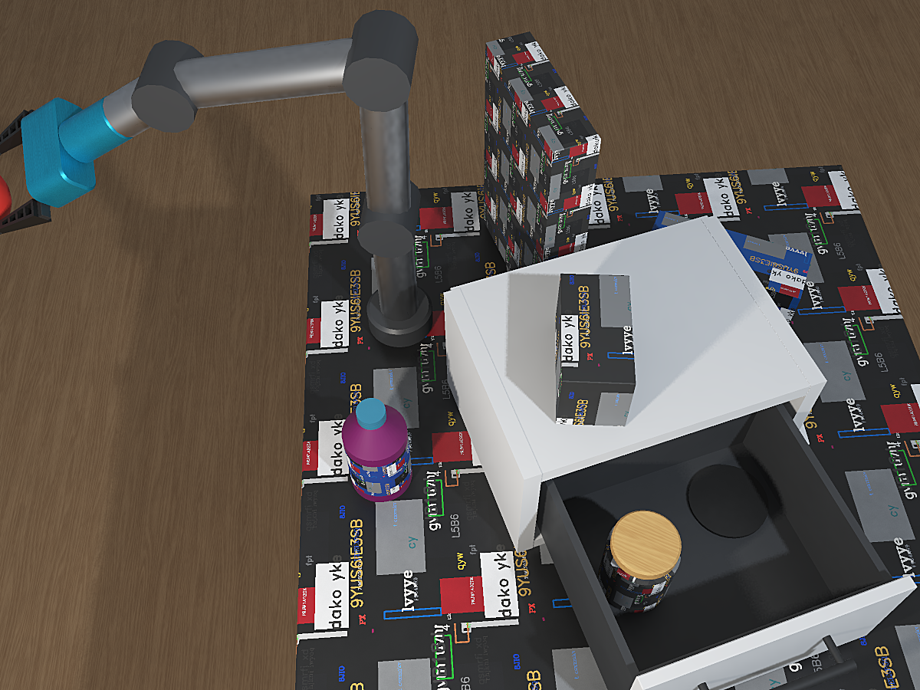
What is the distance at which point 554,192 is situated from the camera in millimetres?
1014

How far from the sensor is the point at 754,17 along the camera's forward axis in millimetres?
2866

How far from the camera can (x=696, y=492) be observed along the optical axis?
1.044 m

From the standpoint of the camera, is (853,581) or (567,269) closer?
(853,581)

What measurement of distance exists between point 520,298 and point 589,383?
0.178 meters

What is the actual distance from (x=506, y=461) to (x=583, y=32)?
2178mm

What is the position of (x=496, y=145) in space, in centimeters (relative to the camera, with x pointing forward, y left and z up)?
(113.9, -4.3, 23.6)

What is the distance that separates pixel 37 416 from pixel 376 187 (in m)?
1.452

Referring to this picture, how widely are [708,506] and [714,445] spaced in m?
0.070

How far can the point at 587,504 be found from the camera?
1042mm

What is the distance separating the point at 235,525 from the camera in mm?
1964

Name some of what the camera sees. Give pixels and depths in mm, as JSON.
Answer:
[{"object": "bottle", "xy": [377, 451], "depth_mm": 985}, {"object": "box", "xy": [594, 350], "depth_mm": 877}]

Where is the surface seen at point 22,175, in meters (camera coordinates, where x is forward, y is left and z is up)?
(2.534, 1.151, 0.447)

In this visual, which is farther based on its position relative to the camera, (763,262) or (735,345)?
(763,262)

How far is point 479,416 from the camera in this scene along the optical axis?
101.8 centimetres

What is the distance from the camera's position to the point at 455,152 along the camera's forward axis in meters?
2.561

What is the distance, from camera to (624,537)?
91.0cm

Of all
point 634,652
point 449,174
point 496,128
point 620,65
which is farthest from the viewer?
point 620,65
